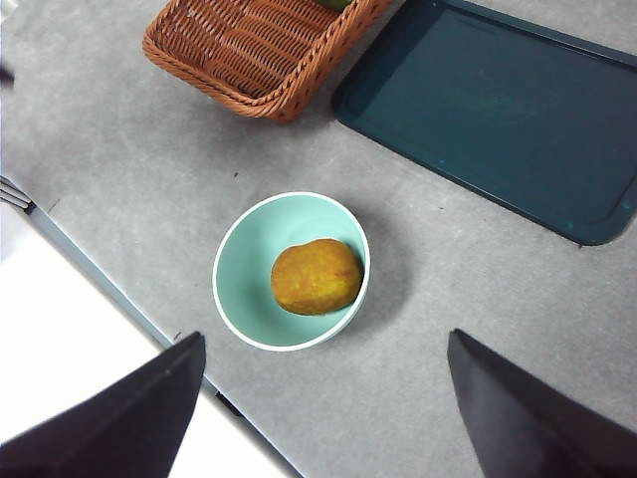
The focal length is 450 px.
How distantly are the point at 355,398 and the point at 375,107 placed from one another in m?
0.255

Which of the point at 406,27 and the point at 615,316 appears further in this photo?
the point at 406,27

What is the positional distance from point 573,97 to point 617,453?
0.370m

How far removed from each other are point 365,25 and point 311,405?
1.138 ft

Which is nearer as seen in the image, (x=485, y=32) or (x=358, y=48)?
(x=485, y=32)

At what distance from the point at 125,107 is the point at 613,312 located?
50.8 cm

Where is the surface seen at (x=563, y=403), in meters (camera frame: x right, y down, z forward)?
(0.043, 0.030, 0.083)

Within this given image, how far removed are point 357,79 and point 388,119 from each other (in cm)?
5.9

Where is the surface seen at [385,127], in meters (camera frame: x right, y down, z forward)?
(0.053, -0.099, 0.405)

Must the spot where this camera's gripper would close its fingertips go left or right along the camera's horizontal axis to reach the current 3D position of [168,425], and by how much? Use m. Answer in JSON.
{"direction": "left", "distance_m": 0.036}

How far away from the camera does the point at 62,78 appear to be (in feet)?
1.826

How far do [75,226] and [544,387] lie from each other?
48.4cm

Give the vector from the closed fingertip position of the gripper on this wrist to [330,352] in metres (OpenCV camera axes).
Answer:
(0.003, 0.060, 0.228)

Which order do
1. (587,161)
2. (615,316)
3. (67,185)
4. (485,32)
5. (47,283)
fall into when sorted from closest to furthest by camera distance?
1. (615,316)
2. (587,161)
3. (485,32)
4. (47,283)
5. (67,185)

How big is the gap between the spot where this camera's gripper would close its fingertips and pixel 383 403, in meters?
0.227

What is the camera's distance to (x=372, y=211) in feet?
1.260

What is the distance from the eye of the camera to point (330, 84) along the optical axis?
1.459 feet

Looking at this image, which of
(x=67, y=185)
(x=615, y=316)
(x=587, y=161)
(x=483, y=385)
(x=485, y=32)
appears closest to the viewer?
(x=483, y=385)

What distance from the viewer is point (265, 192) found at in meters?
0.420

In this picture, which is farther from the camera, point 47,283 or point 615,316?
point 47,283

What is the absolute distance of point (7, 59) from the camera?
1.981ft

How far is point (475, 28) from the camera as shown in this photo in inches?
16.44

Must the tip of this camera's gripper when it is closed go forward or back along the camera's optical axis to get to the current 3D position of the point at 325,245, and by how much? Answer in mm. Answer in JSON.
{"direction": "forward", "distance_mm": 216}

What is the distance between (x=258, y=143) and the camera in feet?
1.448

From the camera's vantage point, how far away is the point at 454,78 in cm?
40.4

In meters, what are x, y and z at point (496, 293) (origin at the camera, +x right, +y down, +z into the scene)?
(0.126, 0.041, 0.333)

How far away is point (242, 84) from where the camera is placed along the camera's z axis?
0.462 metres
